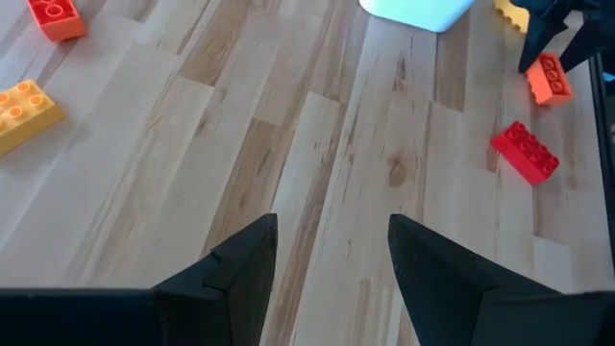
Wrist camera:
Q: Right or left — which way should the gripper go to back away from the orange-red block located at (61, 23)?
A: right
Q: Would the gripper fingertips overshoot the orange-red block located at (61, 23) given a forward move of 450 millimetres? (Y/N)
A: Y
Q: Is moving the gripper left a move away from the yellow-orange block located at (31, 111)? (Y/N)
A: N
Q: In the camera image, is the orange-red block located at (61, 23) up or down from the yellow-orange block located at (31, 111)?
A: up
